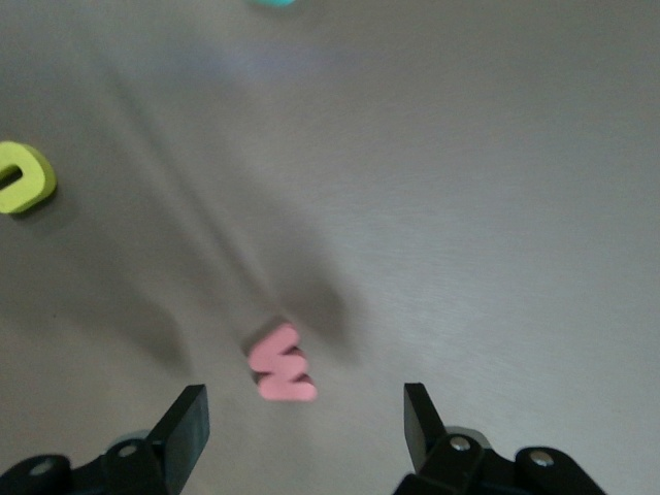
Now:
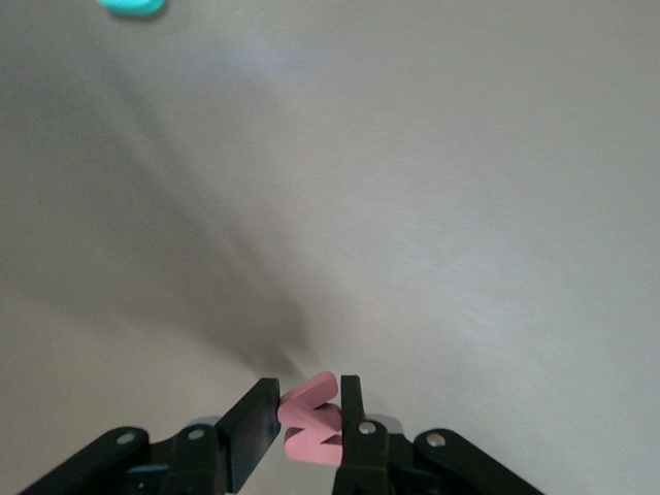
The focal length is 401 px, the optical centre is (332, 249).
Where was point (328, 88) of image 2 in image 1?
[441, 105]
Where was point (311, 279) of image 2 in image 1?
[399, 290]
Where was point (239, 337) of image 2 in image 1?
[320, 342]
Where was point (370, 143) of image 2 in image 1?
[472, 164]
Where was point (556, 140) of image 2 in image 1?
[636, 181]
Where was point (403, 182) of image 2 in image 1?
[497, 204]
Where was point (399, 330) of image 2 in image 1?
[473, 347]
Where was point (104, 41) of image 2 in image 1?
[231, 28]
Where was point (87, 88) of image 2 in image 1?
[206, 72]
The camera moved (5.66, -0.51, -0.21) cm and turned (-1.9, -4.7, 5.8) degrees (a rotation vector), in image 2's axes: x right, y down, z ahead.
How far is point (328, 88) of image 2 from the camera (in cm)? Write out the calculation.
Match in image 1: (441, 105)
Lens distortion: small
With the camera's turn undone = (441, 105) rotated by (1.9, 4.7, -5.8) degrees = (462, 74)
Disparity in x = 462 - 328 = 134 px
Pixels from centre = 462 - 332 = 130 px
Depth = (focal length * move right - pixels from centre * move ahead) / disparity = (401 * 5.66 - 130 * (-0.21)) / 134 = (2269.66 - (-27.3)) / 134 = 2296.96 / 134 = 17.1 cm
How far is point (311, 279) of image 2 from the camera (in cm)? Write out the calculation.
Match in image 1: (399, 290)
Lens distortion: small
With the camera's turn undone = (399, 290) rotated by (1.9, 4.7, -5.8) degrees = (436, 268)
Disparity in x = 436 - 311 = 125 px
Pixels from centre = 436 - 332 = 104 px
Depth = (focal length * move right - pixels from centre * move ahead) / disparity = (401 * 5.66 - 104 * (-0.21)) / 125 = (2269.66 - (-21.84)) / 125 = 2291.5 / 125 = 18.3 cm
